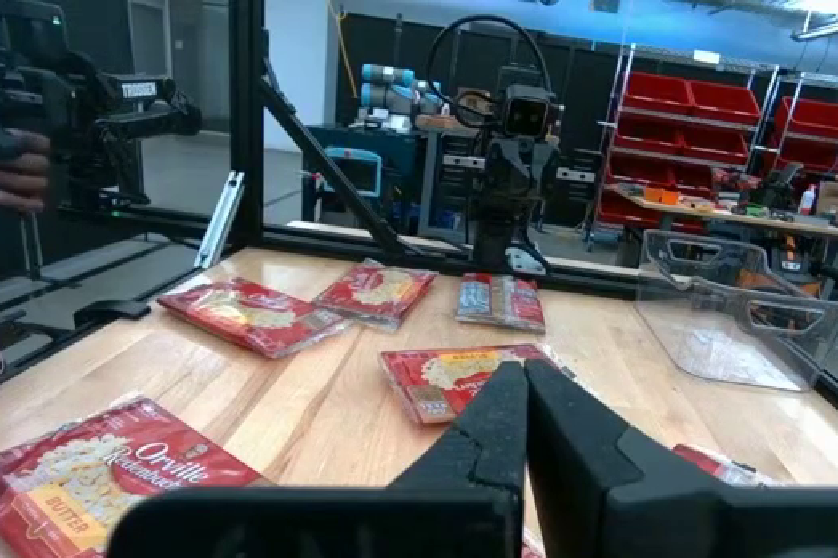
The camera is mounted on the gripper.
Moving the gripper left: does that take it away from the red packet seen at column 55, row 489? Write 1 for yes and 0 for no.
0
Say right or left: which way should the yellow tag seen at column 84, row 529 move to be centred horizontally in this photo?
right
